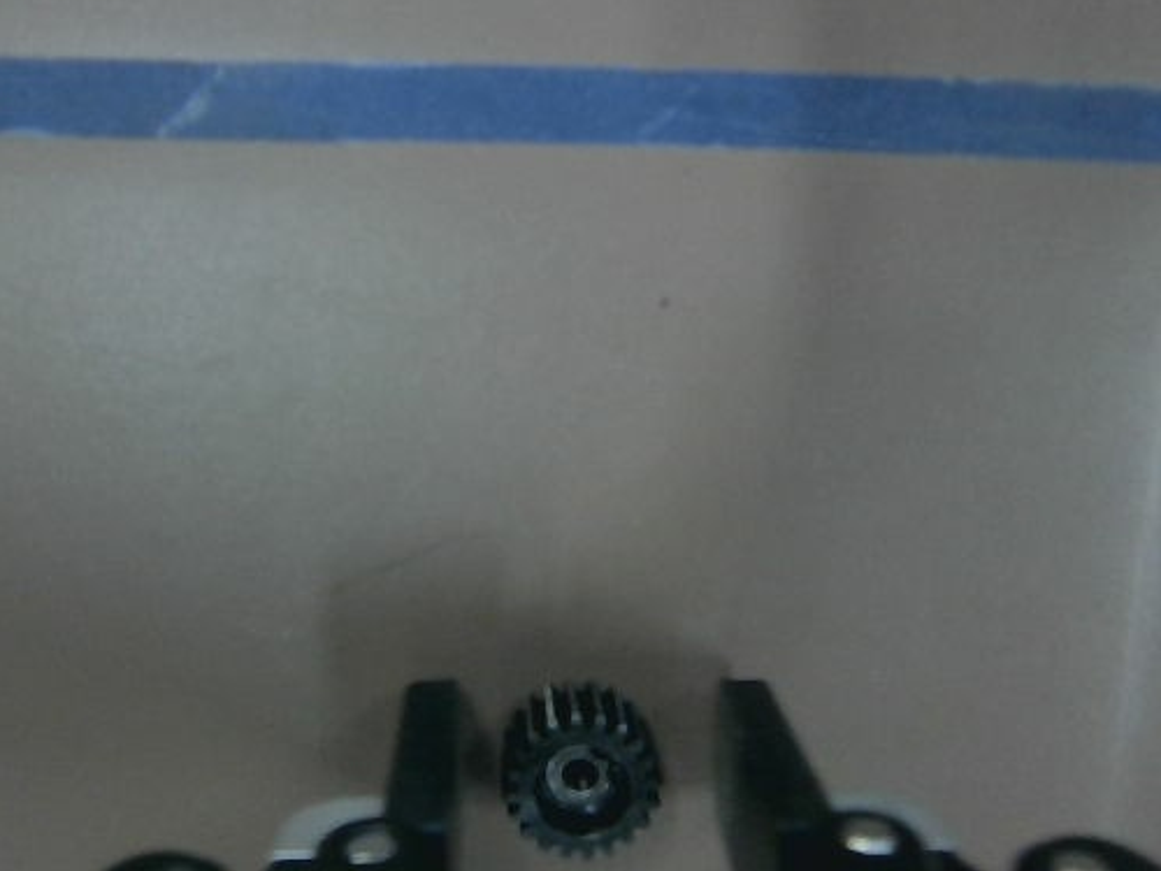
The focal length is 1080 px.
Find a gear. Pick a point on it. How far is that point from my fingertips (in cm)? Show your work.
Where the fingertips would meet: at (586, 743), depth ≈ 16.0 cm
Gear: at (581, 769), depth ≈ 15.1 cm
Forward = object depth - fingertip depth = 15.1 - 16.0 = -0.9 cm
Right of the fingertips ≈ -0.1 cm
Down from the fingertips ≈ 0.0 cm
Distance = sqrt(forward^2 + right^2 + down^2) = sqrt((-0.9)^2 + (-0.1)^2 + 0.0^2) = 0.9 cm
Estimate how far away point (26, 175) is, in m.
0.142
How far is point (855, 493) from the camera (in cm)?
15.1
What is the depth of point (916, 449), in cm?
15.0
